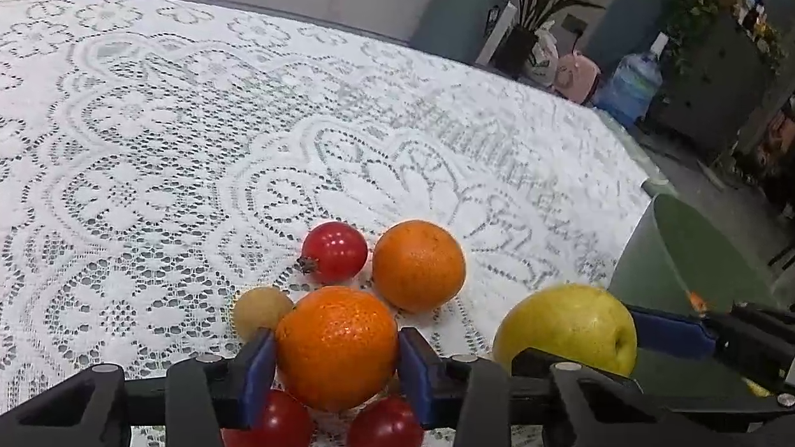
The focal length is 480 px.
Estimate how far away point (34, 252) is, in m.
0.183
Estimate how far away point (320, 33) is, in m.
0.463
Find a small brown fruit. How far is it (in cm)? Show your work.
Position in the image: (262, 308)
Opposite edges: (231, 322), (289, 298)
Apparent size = √((289 - 231)² + (322 - 298)²) = 63 px
Real size ≈ 2.6 cm
Distance from the camera = focal length × real size / apparent size = 480 × 2.6 / 63 = 19.8 cm
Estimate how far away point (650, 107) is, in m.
2.291
